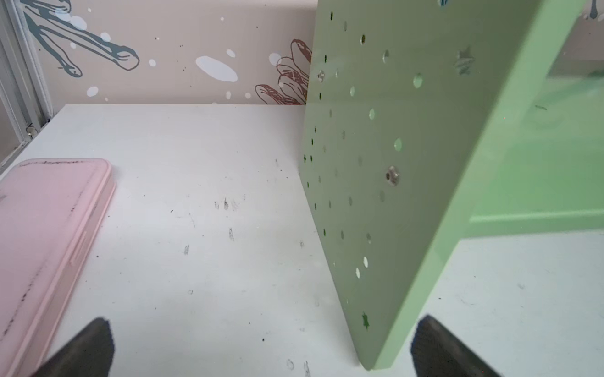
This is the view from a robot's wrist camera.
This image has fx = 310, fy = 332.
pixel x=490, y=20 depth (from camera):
9.8 centimeters.
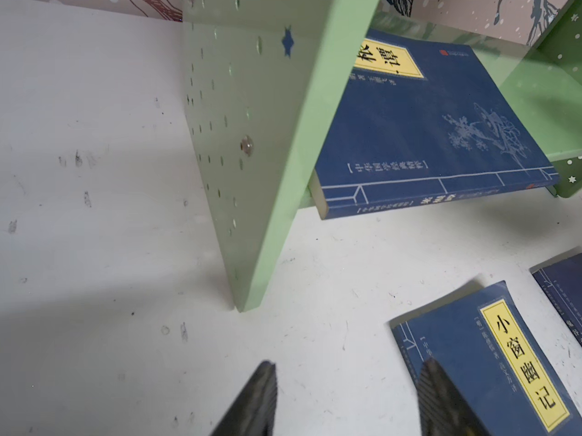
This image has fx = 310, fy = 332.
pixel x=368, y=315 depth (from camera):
24.7 centimeters.
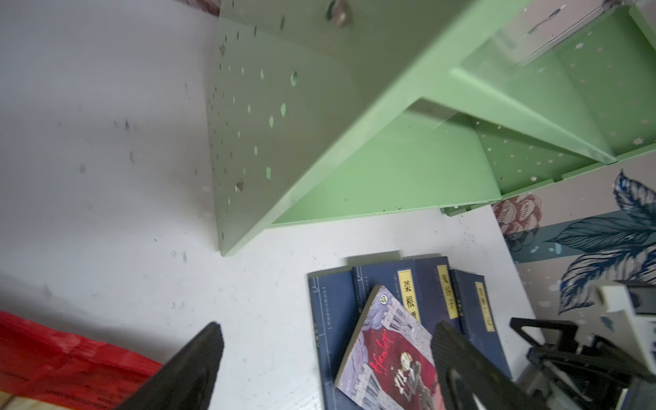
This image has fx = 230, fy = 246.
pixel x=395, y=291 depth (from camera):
36.6 centimeters.
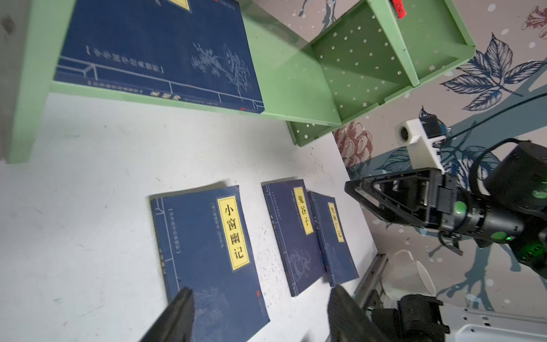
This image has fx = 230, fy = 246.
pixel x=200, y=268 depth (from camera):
27.5 centimeters.
